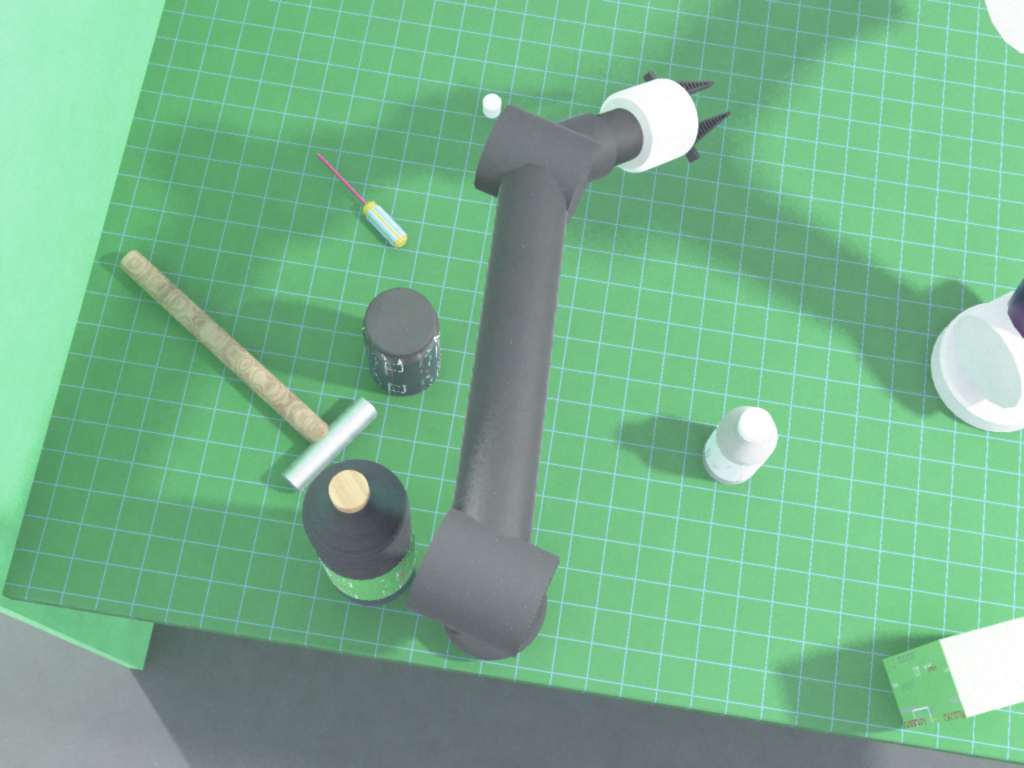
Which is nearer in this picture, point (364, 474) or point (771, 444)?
point (364, 474)

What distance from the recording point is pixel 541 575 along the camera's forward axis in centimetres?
92.6

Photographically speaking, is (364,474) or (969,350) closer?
(364,474)

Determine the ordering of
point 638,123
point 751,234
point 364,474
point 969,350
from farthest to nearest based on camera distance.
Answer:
1. point 751,234
2. point 969,350
3. point 638,123
4. point 364,474

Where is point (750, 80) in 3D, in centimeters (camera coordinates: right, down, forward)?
(26.7, -34.0, 149.7)

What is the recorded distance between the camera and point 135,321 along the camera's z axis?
138.1 cm

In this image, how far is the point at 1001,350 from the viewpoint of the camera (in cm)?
125.9

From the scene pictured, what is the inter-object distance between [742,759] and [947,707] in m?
0.750

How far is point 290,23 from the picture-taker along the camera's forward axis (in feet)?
4.905

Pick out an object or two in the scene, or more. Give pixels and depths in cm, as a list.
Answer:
- box [960,675]: 114.4 cm

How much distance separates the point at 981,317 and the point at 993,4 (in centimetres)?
29.7

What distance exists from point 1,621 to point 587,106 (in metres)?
1.112

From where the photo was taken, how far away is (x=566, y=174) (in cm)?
112.8

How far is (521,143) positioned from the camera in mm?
1132

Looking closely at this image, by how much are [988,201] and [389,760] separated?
1075mm

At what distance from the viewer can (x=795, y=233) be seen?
144.2cm

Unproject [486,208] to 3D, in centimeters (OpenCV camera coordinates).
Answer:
(-2.7, -18.9, 143.6)

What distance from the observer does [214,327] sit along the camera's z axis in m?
1.357
